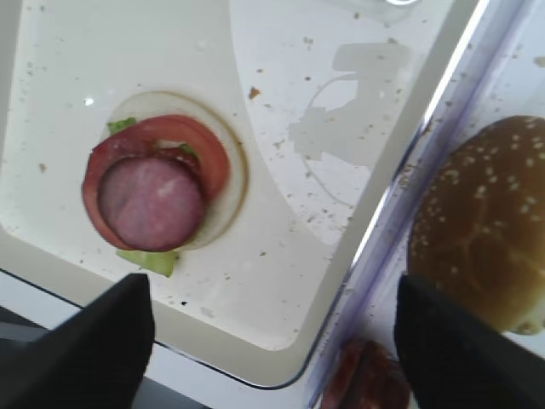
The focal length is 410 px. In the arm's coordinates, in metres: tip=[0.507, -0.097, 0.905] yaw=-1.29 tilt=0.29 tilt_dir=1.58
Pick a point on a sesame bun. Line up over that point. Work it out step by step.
Sesame bun: pixel (485, 231)
Where the gripper would land: (334, 185)
Offset right in the picture ≈ 0.062 m
Offset up in the picture ≈ 0.012 m (measured in the arm's xy plane; from this camera angle, the point appears below the landing spot)
Picture right, in the arm's axes = (cos(yaw), sin(yaw)) = (cos(-1.29), sin(-1.29)) = (0.277, -0.961)
Picture up, in the arm's axes = (-sin(yaw), cos(yaw)) = (0.961, 0.277)
Move = offset right × picture right + offset up × picture up = 0.062 × (0.277, -0.961) + 0.012 × (0.961, 0.277) = (0.029, -0.056) m
Target = tip + move = (0.507, -0.097) + (0.029, -0.056) = (0.536, -0.153) m
Length of the move = √(0.029² + (-0.056)²) = 0.063 m
Lined up before moving (within 0.02 m)? 0.063 ≥ 0.02, so no
